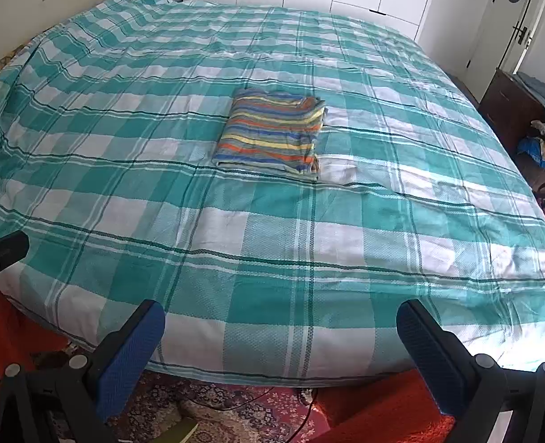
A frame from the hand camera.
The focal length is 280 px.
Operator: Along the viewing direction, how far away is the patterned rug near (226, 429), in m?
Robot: Maybe 0.59 m.
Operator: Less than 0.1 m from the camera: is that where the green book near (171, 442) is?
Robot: No.
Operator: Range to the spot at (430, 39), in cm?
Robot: The depth is 211 cm.
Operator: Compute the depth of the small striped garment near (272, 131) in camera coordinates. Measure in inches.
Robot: Somewhere near 21 in.
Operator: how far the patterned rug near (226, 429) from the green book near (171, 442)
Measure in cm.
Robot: Roughly 27 cm.
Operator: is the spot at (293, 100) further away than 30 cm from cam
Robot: Yes.
